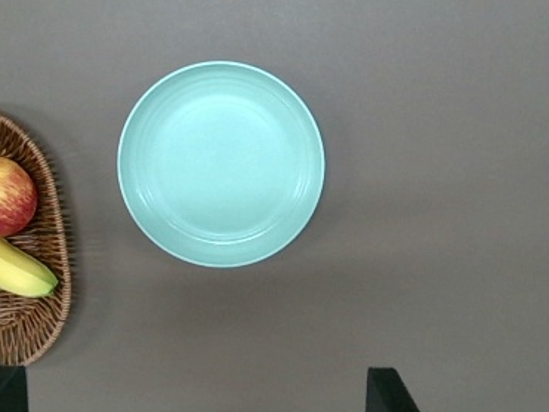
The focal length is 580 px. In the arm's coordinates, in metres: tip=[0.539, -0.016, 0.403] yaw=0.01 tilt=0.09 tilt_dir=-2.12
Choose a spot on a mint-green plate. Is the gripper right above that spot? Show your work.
Mint-green plate: pixel (222, 163)
Spot straight below the gripper: (245, 156)
Offset right in the picture ≈ -0.023 m
Offset up in the picture ≈ -0.007 m
Picture right, in the arm's axes = (cos(yaw), sin(yaw)) = (cos(0.01), sin(0.01)) = (1.000, 0.010)
Picture up, in the arm's axes = (-sin(yaw), cos(yaw)) = (-0.010, 1.000)
Move = offset right × picture right + offset up × picture up = -0.023 × (1.000, 0.010) + (-0.007) × (-0.010, 1.000) = (-0.023, -0.007) m
Goal = tip + move = (0.539, -0.016) + (-0.023, -0.007) = (0.516, -0.023) m
Distance to move = √((-0.023)² + (-0.007)²) = 0.024 m
Lined up (within 0.02 m)? 0.024 ≥ 0.02, so no
